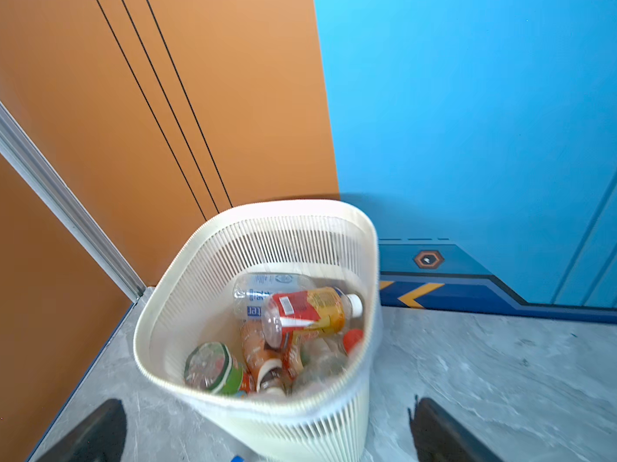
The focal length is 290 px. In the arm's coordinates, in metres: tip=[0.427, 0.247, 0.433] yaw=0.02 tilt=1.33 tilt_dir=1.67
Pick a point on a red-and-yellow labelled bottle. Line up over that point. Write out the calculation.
Red-and-yellow labelled bottle: at (305, 316)
Spot straight below the gripper: below the image
Gap right in the image ≈ -0.009 m
Gap up in the image ≈ 0.190 m
Image right, in the arm's axes = (cos(yaw), sin(yaw)) = (cos(0.02), sin(0.02)) = (1.000, 0.020)
Image up, in the arm's axes = (-sin(yaw), cos(yaw)) = (-0.020, 1.000)
Move = gap right × image right + gap up × image up = -0.009 × (1.000, 0.020) + 0.190 × (-0.020, 1.000) = (-0.013, 0.190) m
Target = tip + move = (0.427, 0.247) + (-0.013, 0.190) = (0.414, 0.437) m
Length of the move = √((-0.013)² + 0.190²) = 0.190 m
Already lined up (within 0.02 m)? 0.190 ≥ 0.02, so no
